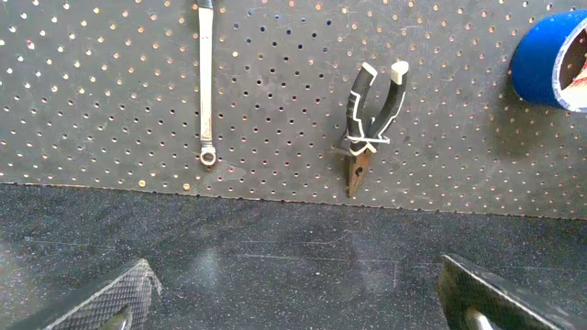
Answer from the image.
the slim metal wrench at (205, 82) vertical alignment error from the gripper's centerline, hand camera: Up by 1.4 centimeters.
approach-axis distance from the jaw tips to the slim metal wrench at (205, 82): 23.4 centimeters.
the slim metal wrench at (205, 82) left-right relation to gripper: Left.
